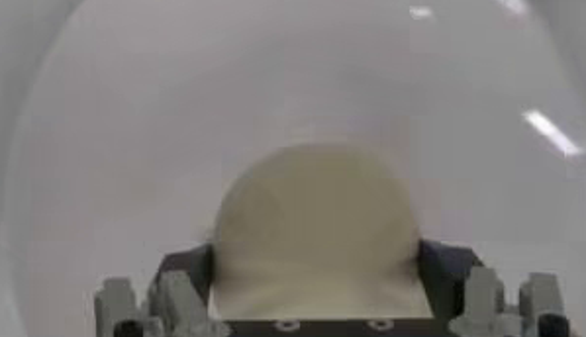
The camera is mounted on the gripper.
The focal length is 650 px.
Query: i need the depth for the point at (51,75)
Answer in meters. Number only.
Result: 0.296
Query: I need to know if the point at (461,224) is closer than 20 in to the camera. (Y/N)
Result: Y
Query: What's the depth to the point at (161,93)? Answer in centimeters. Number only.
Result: 32.1
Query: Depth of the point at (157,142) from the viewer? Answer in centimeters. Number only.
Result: 32.2
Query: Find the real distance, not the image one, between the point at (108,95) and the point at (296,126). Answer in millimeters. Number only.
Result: 98
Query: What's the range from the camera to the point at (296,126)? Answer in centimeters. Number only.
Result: 34.3
